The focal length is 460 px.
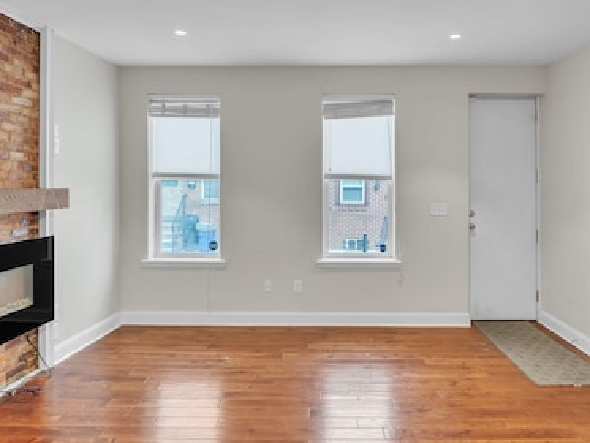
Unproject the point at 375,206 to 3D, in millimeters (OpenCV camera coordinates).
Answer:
(844, -163, 4725)

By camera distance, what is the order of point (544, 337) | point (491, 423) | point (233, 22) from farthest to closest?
point (544, 337) > point (233, 22) > point (491, 423)

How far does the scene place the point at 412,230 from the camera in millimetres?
4632

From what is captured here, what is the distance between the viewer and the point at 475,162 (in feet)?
15.2

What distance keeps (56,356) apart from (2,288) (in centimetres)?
90

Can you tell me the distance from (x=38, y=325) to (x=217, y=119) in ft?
7.83

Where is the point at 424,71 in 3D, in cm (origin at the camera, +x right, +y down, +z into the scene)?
(132, -151, 450)

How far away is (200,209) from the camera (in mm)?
4876

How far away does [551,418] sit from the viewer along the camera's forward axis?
279cm

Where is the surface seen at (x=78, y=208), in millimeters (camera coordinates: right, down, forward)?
(-1821, -128, 4123)

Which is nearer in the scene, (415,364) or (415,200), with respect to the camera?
(415,364)

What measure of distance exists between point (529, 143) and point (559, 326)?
1.83 meters

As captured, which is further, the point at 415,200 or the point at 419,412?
the point at 415,200

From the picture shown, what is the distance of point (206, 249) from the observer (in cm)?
490

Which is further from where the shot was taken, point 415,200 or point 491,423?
point 415,200

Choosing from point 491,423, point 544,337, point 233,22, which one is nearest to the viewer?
point 491,423

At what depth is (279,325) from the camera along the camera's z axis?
4.77 meters

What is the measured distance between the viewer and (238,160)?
4739 mm

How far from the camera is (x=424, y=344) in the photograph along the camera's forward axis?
414 cm

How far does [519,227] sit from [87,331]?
4246 mm

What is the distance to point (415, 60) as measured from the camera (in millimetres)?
4259

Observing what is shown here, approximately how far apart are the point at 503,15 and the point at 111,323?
172 inches

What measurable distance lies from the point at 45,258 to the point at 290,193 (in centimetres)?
217
